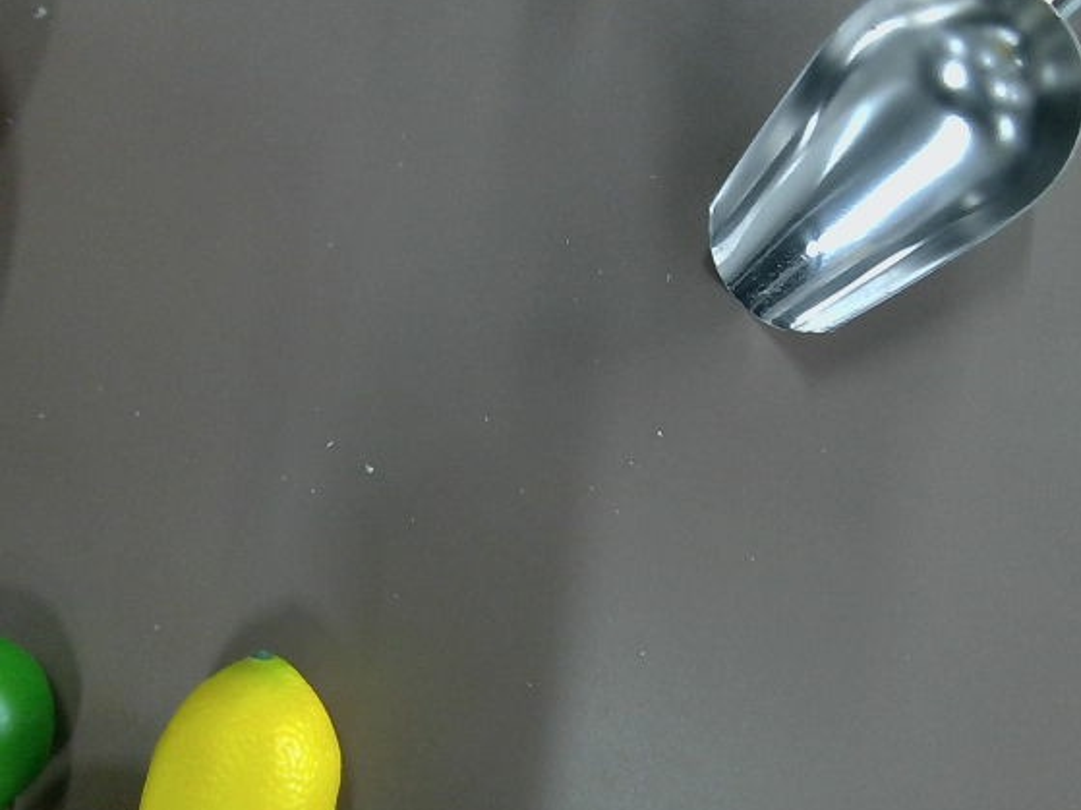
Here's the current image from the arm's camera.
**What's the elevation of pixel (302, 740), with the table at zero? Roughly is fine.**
approx. 4 centimeters

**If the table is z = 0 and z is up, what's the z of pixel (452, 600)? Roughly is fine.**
approx. 0 centimeters

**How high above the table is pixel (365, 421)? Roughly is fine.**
approx. 0 centimeters

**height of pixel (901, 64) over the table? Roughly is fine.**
approx. 3 centimeters

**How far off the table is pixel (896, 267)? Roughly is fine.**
approx. 2 centimeters

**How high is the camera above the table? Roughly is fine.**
approx. 36 centimeters

